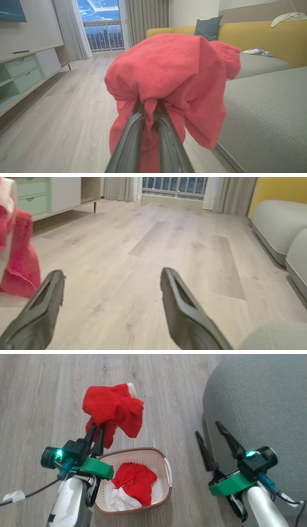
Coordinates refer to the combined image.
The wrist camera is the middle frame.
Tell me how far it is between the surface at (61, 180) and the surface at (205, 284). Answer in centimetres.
They're about 135.3 cm apart.

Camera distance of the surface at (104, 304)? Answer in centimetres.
I'd say 109.4 cm.

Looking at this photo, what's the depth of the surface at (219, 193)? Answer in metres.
That's 3.507 m.

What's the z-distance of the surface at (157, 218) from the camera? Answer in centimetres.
It's about 279.3 cm away.

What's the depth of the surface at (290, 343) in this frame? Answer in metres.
Depth: 0.460 m.

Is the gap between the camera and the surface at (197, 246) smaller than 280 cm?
Yes.

